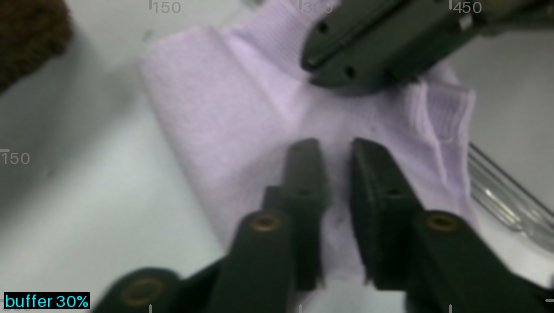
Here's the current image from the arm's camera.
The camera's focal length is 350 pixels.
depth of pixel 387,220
60 mm

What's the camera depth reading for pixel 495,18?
73 mm

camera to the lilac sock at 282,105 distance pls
94 mm

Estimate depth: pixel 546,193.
132 mm

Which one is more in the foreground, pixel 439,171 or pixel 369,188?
Pixel 369,188

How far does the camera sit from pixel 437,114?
97 mm

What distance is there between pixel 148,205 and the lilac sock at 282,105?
52 mm

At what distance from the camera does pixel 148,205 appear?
110 mm

